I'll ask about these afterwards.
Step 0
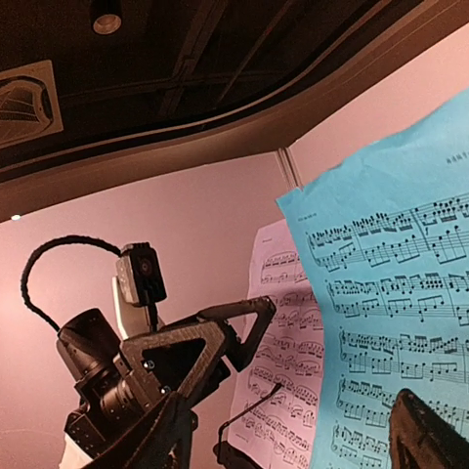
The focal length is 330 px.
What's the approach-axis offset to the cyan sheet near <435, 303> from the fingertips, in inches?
3.5 in
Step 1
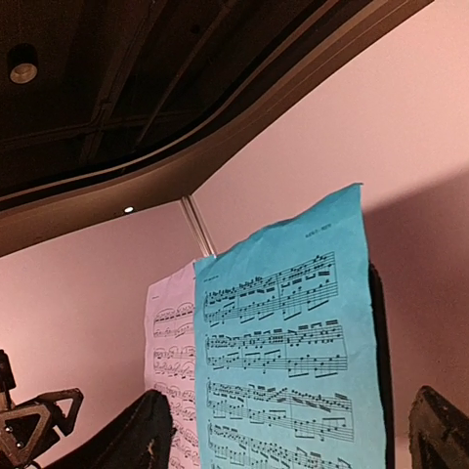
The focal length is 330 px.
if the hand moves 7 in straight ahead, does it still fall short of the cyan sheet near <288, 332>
no
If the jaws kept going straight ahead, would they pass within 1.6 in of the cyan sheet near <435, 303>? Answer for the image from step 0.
no
